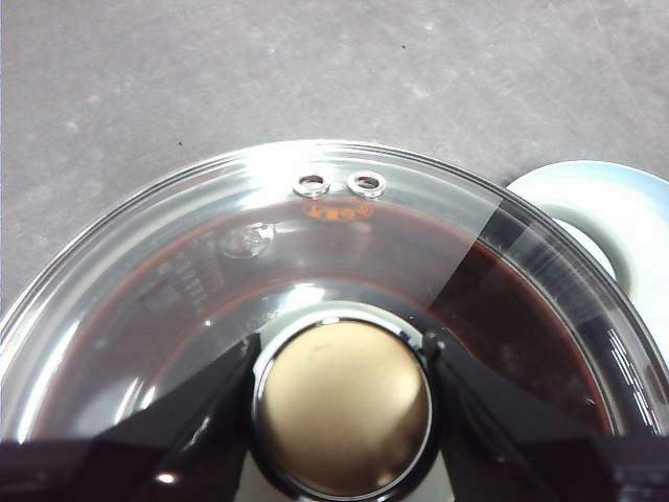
What depth does the camera see the lid near (x=315, y=252) at? Tell me briefly.
214 millimeters or so.
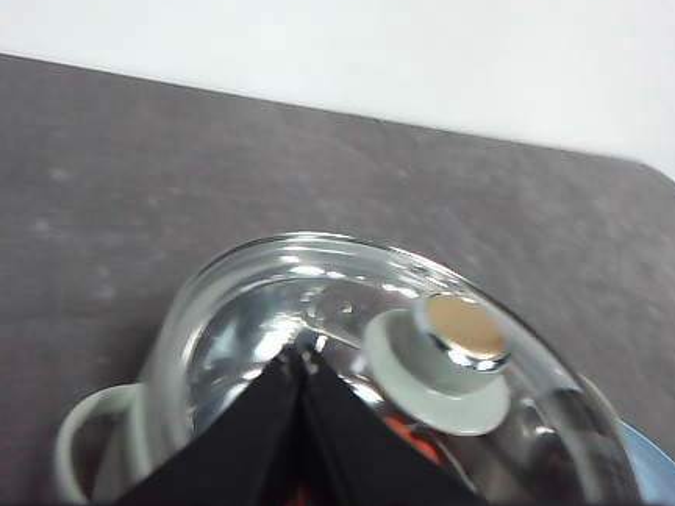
What depth does the camera see point (x=536, y=88) at? Tell me briefly.
1006 millimeters or so.
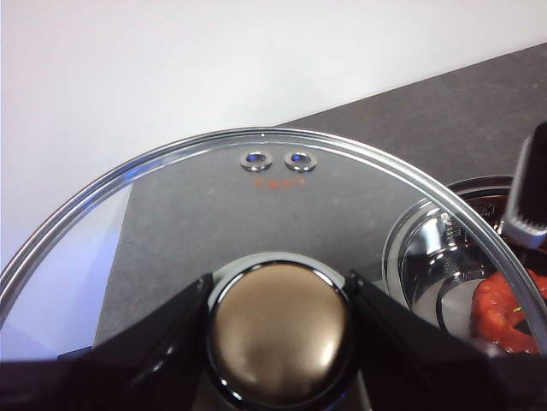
What depth does the camera see the lid near (x=214, y=197) at? Tell me briefly.
730 millimeters or so.
